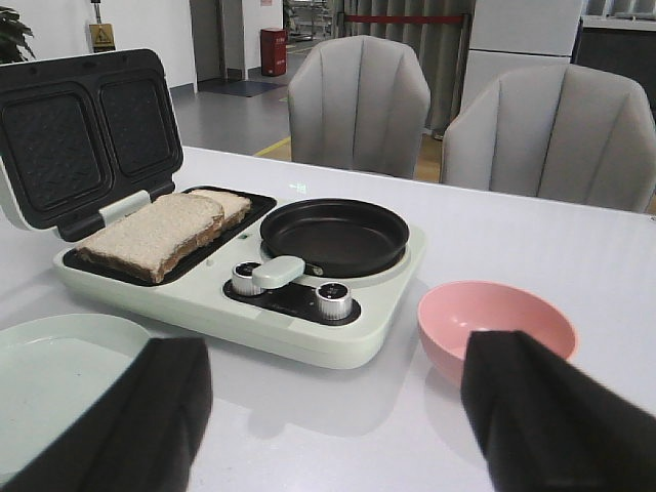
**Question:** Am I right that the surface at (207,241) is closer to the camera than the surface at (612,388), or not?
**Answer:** no

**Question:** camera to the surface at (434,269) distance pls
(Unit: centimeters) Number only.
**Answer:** 63.7

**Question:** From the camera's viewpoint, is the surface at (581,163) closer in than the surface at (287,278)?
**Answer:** no

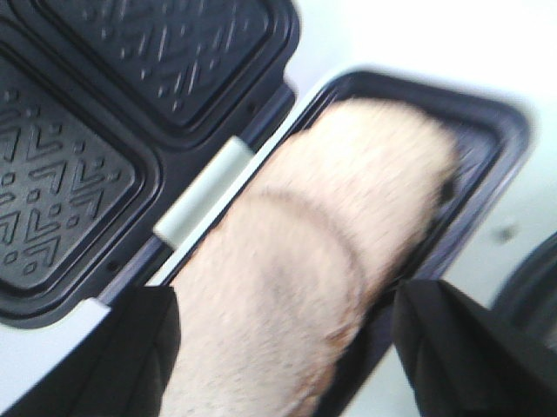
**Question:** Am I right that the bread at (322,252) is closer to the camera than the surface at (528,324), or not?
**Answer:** no

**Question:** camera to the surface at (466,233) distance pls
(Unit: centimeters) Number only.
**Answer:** 19.2

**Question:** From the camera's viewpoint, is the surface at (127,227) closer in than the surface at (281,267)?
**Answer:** no

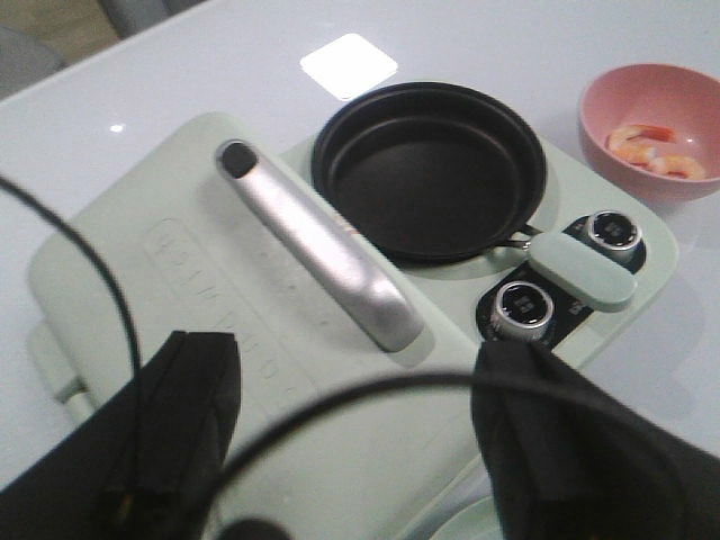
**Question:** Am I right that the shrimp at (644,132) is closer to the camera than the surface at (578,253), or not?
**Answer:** no

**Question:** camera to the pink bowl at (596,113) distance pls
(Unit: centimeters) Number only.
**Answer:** 47.1

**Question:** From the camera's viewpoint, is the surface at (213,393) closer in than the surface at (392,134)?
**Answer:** yes

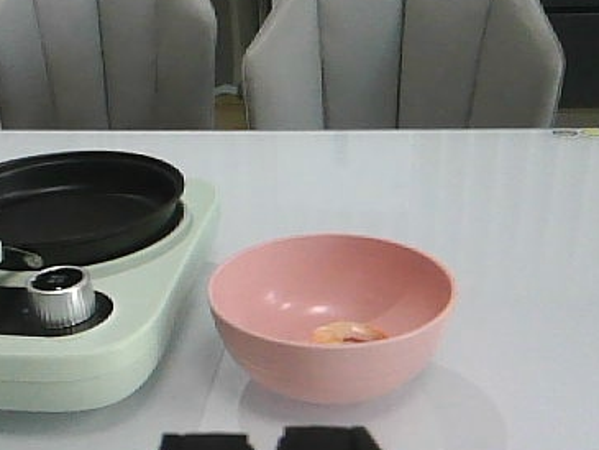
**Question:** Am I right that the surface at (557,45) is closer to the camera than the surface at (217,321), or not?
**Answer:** no

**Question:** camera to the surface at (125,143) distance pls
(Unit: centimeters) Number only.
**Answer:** 88.1

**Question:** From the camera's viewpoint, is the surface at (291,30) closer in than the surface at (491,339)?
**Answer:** no

